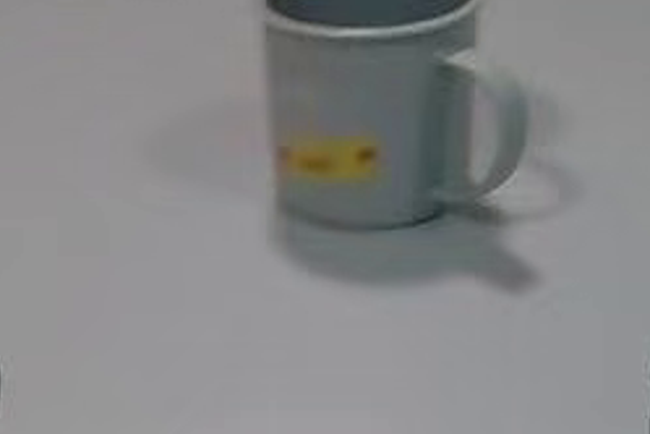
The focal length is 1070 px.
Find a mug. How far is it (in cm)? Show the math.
Position in the image: (377, 74)
Edge pixels: (269, 100), (519, 86)
Size in pixels = sqrt((519 - 269)^2 + (100 - 86)^2) = 250 px
Actual size: about 8.6 cm
Depth = focal length * actual size / size in pixels = 1070 * 8.6 / 250 = 36.8 cm
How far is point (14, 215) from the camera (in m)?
0.419
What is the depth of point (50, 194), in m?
0.429
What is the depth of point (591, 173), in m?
0.403
